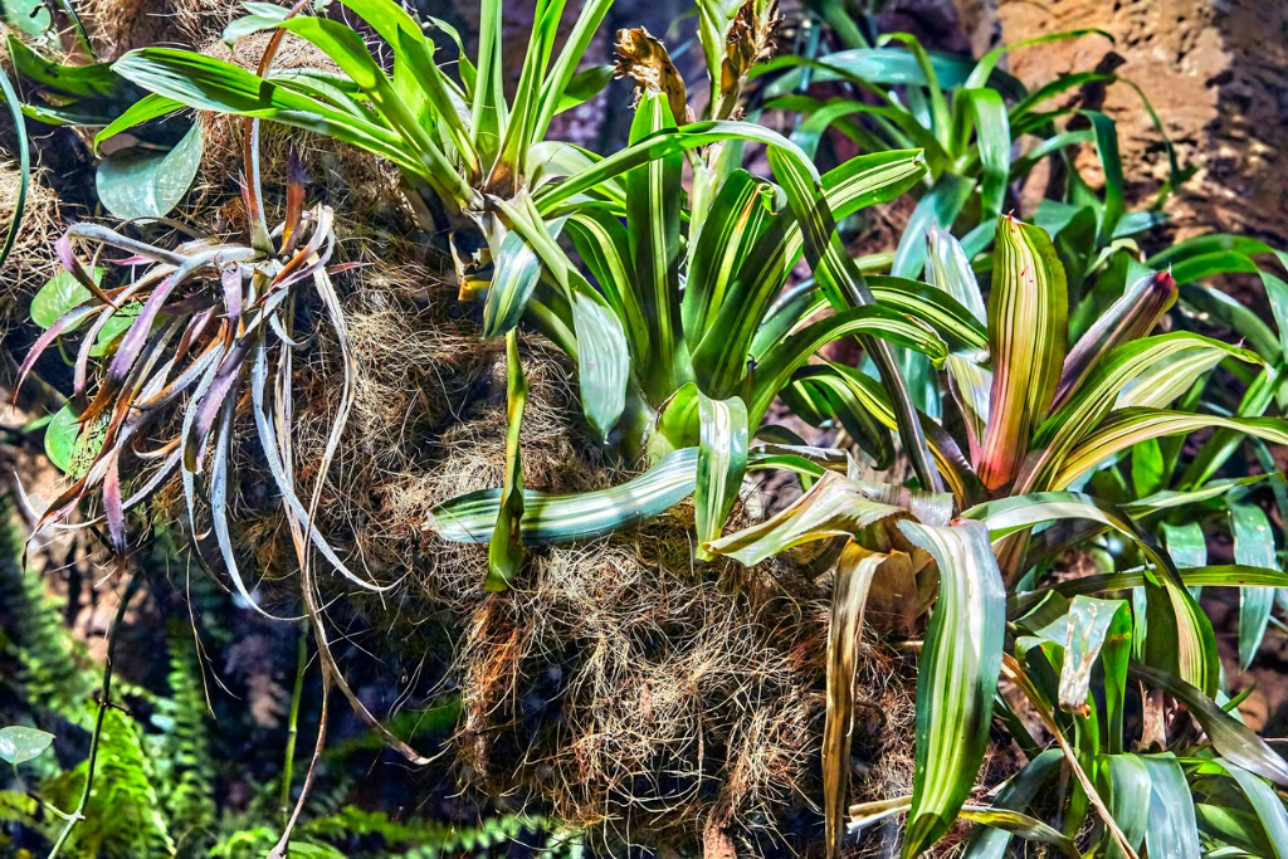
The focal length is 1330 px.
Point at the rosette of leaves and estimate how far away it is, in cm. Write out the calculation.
Location: (971, 149)
Edge pixels: (774, 59), (1145, 229)
Span in pixels = sqrt((1145 - 774)^2 + (229 - 59)^2) = 408 px
True span ≈ 50.4 cm
Depth = focal length * true span / span in pixels = 1330 * 50.4 / 408 = 164.3 cm
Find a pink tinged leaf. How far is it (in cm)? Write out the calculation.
Location: (1023, 345)
Edge pixels: (1005, 484), (1033, 227)
Span in pixels = sqrt((1033 - 1005)^2 + (484 - 227)^2) = 259 px
True span ≈ 22.1 cm
Depth = focal length * true span / span in pixels = 1330 * 22.1 / 259 = 113.5 cm
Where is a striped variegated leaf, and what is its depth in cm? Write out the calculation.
Location: (657, 250)
Edge pixels: (649, 93), (664, 394)
Span in pixels = sqrt((664 - 649)^2 + (394 - 93)^2) = 301 px
True span ≈ 26.4 cm
Depth = focal length * true span / span in pixels = 1330 * 26.4 / 301 = 116.7 cm
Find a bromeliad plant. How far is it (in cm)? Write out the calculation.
Location: (701, 333)
Edge pixels: (430, 523), (921, 171)
Span in pixels = sqrt((921 - 430)^2 + (523 - 171)^2) = 604 px
True span ≈ 52.9 cm
Depth = focal length * true span / span in pixels = 1330 * 52.9 / 604 = 116.5 cm
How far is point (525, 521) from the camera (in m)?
1.052
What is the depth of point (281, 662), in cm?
127.8
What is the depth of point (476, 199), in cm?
116.7
